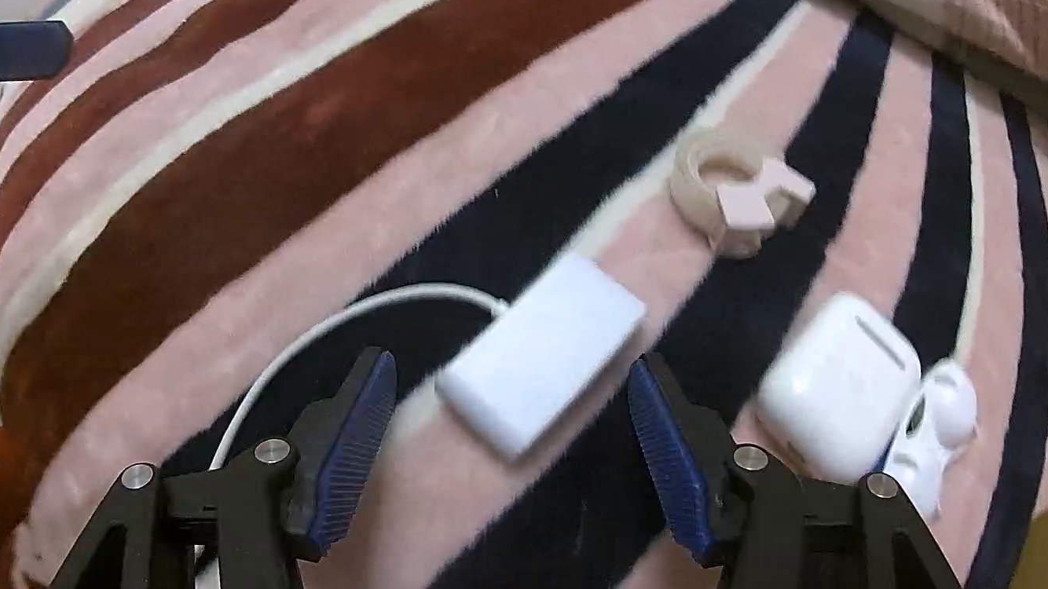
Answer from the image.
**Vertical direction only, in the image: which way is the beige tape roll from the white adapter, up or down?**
up

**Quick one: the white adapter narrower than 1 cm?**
No.

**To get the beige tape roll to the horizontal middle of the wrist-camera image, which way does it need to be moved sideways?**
left

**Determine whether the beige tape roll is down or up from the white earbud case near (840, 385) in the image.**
up

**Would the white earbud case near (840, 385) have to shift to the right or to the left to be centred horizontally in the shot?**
left

